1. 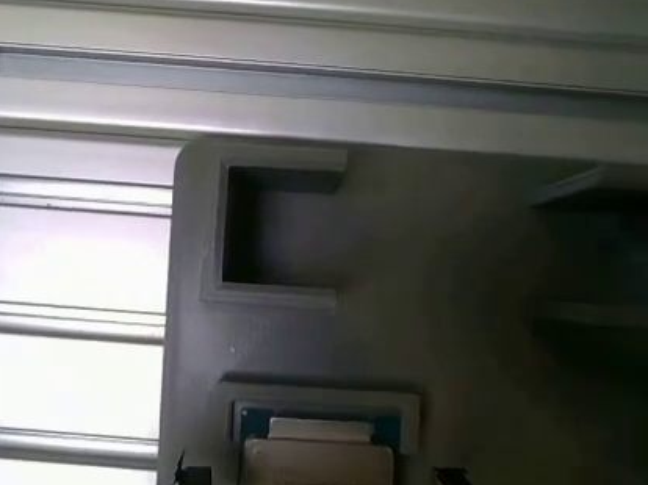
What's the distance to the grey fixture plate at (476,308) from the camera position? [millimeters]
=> 189 millimeters
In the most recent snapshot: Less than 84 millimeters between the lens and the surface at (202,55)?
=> No
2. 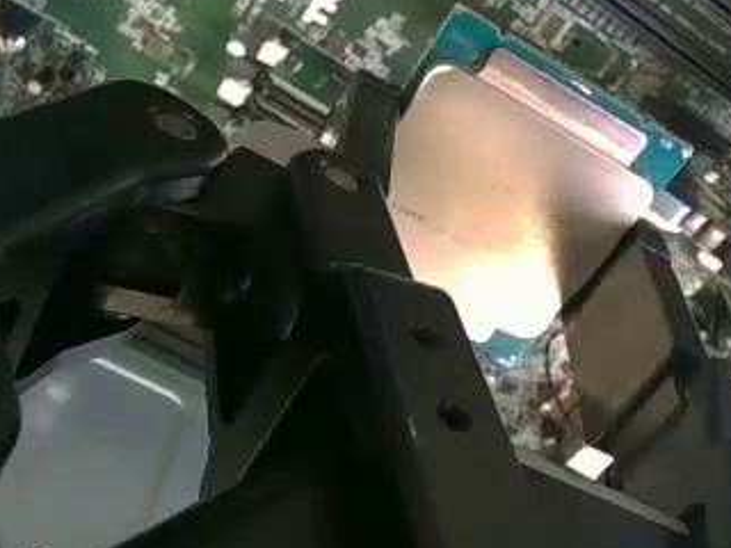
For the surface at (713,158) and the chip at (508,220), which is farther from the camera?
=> The surface at (713,158)
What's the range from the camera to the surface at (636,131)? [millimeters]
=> 137 millimeters
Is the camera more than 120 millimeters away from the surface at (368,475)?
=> No
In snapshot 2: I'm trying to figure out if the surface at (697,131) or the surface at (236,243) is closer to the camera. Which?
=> The surface at (236,243)
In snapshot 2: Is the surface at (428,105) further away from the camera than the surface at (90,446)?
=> No
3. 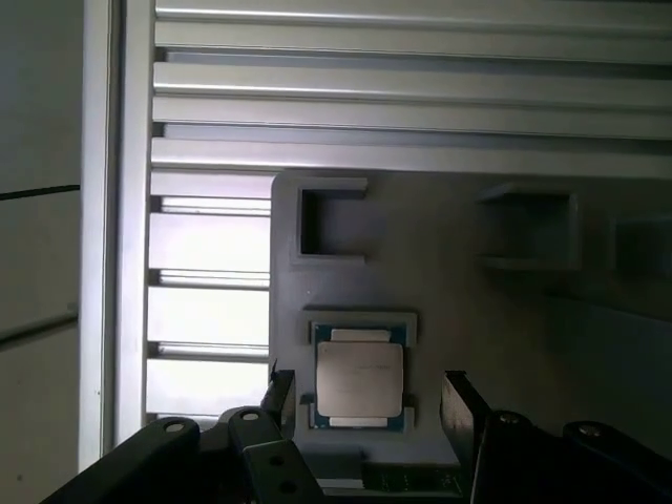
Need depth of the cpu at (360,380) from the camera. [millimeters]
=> 203 millimeters
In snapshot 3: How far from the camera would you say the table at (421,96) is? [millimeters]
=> 221 millimeters
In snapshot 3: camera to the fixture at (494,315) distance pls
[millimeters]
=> 218 millimeters
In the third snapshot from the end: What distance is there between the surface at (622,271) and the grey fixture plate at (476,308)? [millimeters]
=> 44 millimeters
